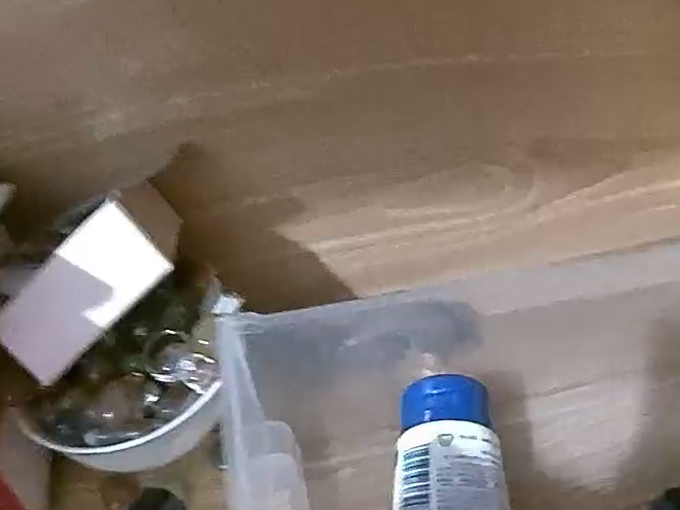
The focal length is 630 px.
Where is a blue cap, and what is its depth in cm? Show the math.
Position in the image: (438, 396)
Edge pixels: (400, 403), (488, 399)
Size in pixels = sqrt((488 - 400)^2 + (403 - 399)^2) = 88 px
Physical size ≈ 3.3 cm
Distance from the camera = focal length * physical size / size in pixels = 630 * 3.3 / 88 = 23.6 cm
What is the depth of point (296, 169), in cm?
28.0
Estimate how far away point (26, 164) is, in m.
0.23
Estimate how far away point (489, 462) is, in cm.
22.3
